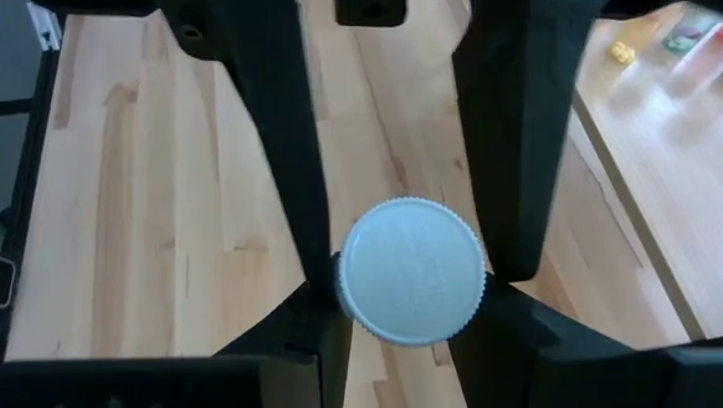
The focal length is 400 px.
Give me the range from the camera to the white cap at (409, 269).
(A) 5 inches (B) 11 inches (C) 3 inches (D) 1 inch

(C) 3 inches

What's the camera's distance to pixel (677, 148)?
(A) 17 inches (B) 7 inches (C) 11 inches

(C) 11 inches

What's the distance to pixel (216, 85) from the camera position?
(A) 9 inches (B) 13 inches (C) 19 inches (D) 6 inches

(C) 19 inches

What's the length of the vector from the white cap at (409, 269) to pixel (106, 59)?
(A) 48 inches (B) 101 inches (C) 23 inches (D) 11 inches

(C) 23 inches

